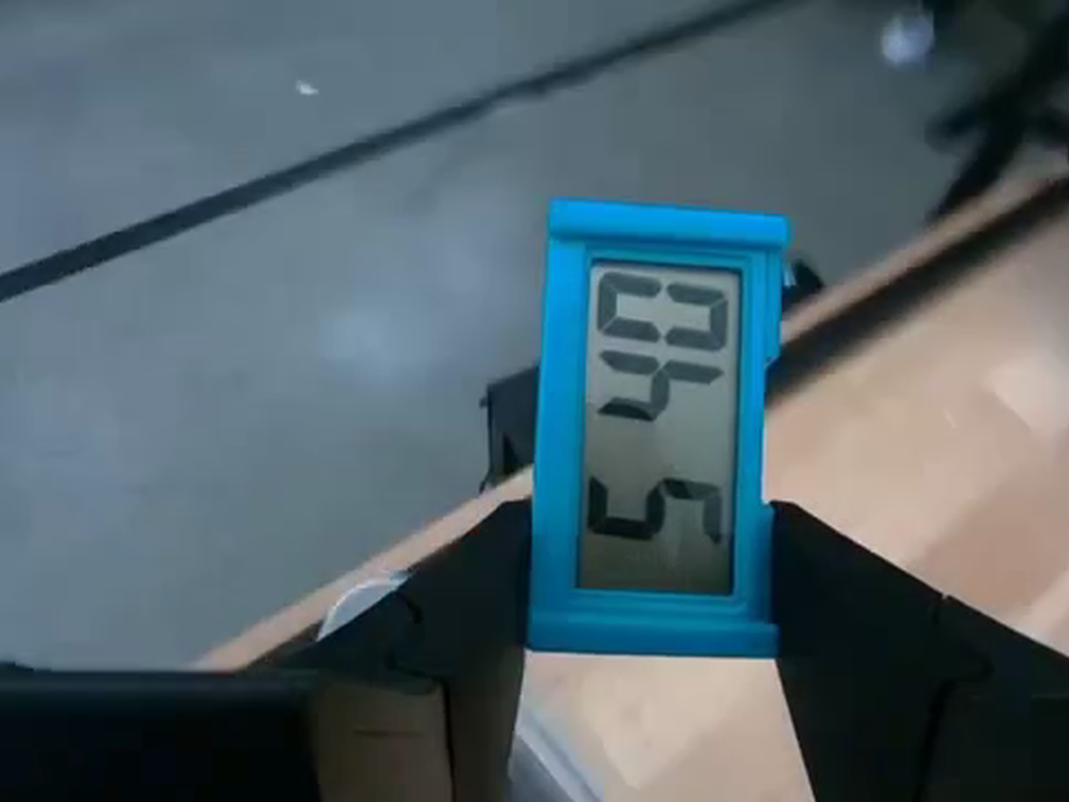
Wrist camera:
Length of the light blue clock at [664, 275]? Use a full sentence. In real life, the light blue clock at [664, 275] is about 6.1cm long.
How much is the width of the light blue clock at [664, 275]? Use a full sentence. The estimated width of the light blue clock at [664, 275] is 3.1cm.
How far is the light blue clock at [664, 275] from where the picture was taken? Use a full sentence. The light blue clock at [664, 275] appears at a camera distance of 10.2cm.
